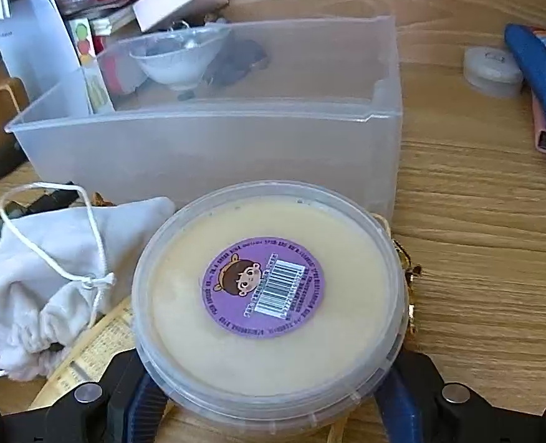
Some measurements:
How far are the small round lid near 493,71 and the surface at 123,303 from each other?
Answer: My estimate is 35.0 cm.
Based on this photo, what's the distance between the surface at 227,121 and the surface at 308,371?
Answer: It's about 13.1 cm.
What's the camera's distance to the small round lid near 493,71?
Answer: Looks like 29.6 cm.
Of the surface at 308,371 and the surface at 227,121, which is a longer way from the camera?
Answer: The surface at 227,121 is deeper.
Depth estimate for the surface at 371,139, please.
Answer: Close to 16.4 cm.
